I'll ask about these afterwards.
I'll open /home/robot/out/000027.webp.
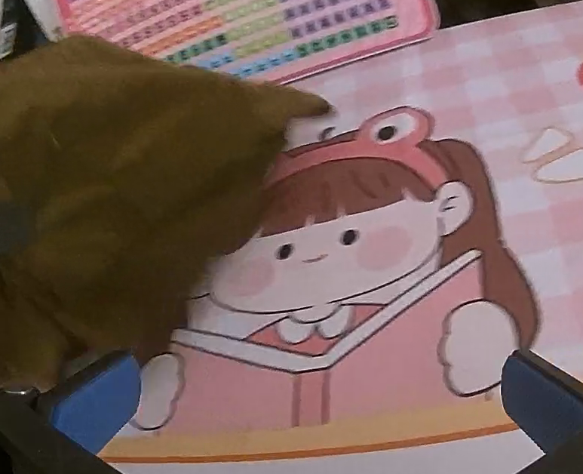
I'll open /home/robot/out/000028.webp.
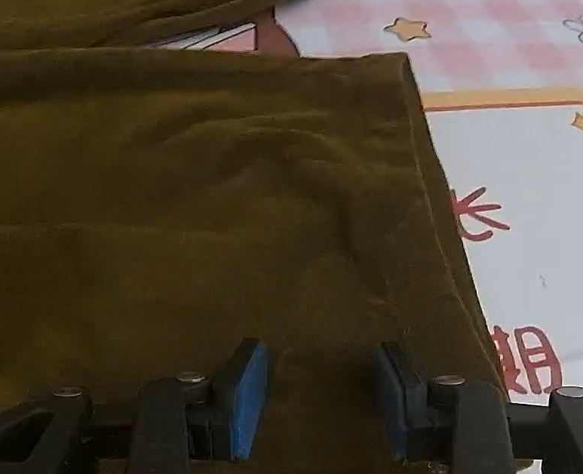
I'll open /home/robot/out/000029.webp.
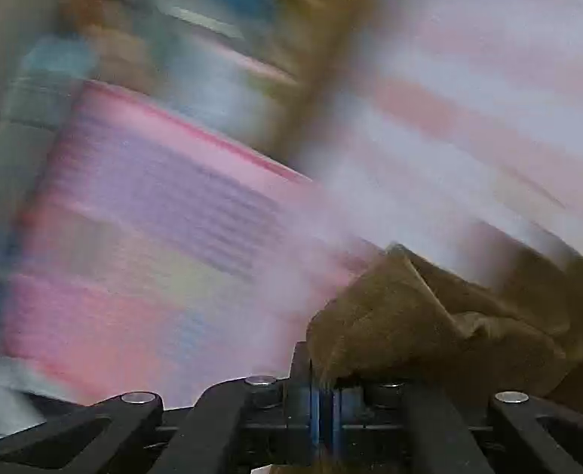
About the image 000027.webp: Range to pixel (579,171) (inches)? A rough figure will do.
10 in
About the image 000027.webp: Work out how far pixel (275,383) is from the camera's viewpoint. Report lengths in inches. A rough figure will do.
10 in
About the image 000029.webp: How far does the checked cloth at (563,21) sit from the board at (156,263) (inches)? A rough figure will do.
16 in
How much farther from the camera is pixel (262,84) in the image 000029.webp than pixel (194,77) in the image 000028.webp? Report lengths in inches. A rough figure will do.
11 in
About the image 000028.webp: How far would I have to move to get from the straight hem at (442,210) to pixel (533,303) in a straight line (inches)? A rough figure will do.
2 in
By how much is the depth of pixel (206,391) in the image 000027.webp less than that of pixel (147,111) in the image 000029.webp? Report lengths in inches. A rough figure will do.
9 in
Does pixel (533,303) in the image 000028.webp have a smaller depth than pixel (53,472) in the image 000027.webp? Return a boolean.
False
